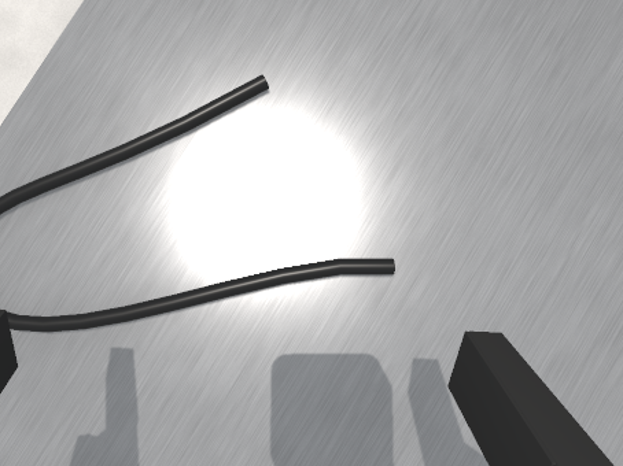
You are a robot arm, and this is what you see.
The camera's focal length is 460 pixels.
- How far does the spot at x=546, y=374 sit from the spot at x=89, y=130? Measure in cm. Number only.
= 21.4
- How far does the spot at x=261, y=309 sit from the spot at x=174, y=261? Measure in cm. Number only.
= 4.2
- How far does the spot at x=402, y=110 sit from the spot at x=59, y=415? Measure in cm. Number only.
= 19.4
- What depth does the camera see the spot at x=59, y=415 at? Measure in cm. Number only.
= 18.1
